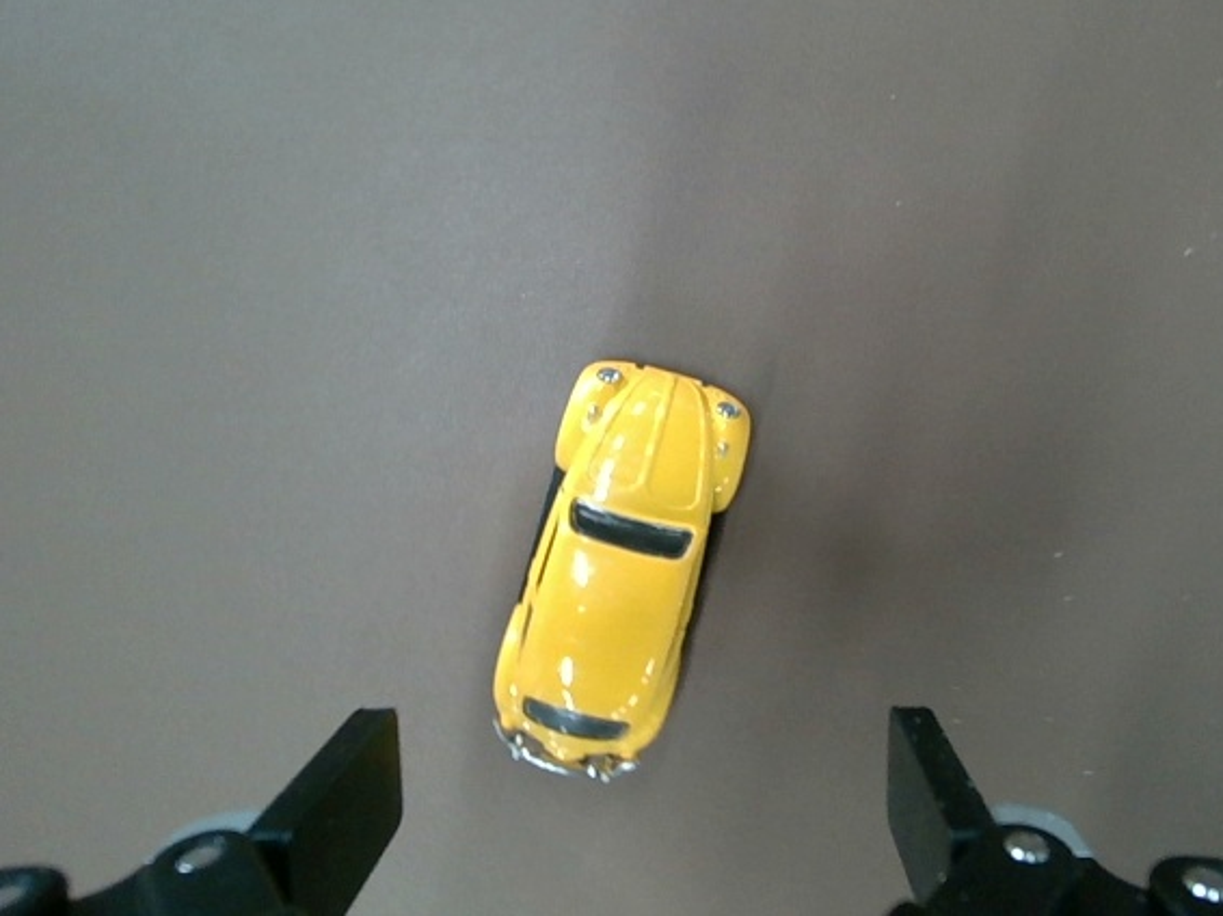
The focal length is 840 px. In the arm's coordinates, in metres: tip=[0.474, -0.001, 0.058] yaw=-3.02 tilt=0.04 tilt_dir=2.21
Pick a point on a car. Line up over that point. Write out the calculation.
Car: at (623, 571)
Where the gripper would land: (652, 651)
Error right in the picture ~ -0.007 m
Error up in the picture ~ 0.020 m
Picture right, in the arm's axes = (cos(yaw), sin(yaw)) = (cos(-3.02), sin(-3.02)) = (-0.993, -0.121)
Picture up, in the arm's axes = (-sin(yaw), cos(yaw)) = (0.121, -0.993)
Move = error right * picture right + error up * picture up = -0.007 * (-0.993, -0.121) + 0.020 * (0.121, -0.993) = (0.009, -0.019) m
New position = tip + move = (0.474, -0.001) + (0.009, -0.019) = (0.483, -0.020) m
Distance to move = sqrt(0.009**2 + (-0.019)**2) = 0.021 m
Lined up before the move (within 0.02 m)? 0.021 >= 0.02, so no
